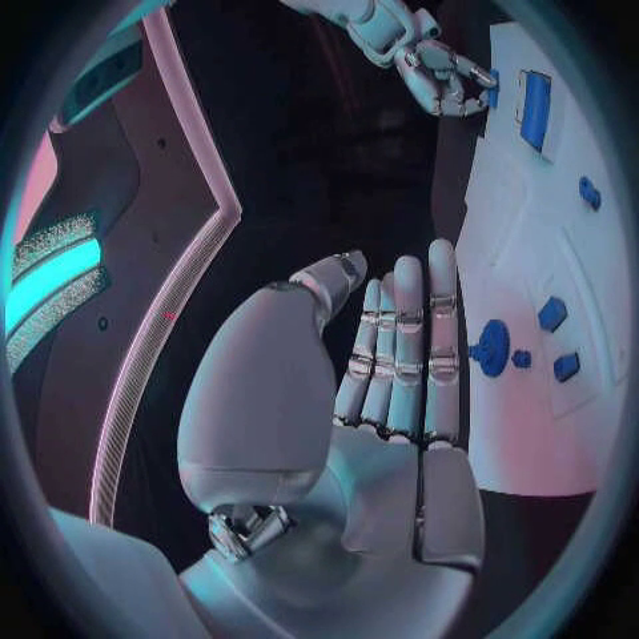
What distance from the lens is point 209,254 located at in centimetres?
136.2

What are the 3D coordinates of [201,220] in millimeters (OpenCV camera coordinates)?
(-1005, -663, 1239)

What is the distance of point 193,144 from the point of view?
3.188ft

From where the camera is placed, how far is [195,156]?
1.019 m

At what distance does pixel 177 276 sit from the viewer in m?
1.171

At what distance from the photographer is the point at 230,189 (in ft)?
4.496

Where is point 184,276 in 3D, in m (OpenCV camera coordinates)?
(-1.123, -0.277, 1.218)

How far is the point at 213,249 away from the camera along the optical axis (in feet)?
4.537

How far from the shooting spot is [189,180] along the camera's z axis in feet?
3.460

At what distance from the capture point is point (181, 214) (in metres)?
1.088

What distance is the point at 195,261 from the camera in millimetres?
1268
